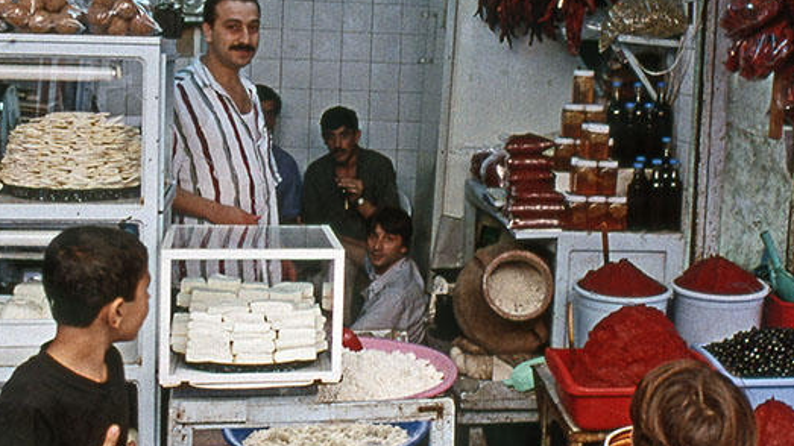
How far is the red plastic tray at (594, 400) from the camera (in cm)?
374.6
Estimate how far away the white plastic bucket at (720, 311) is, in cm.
429.7
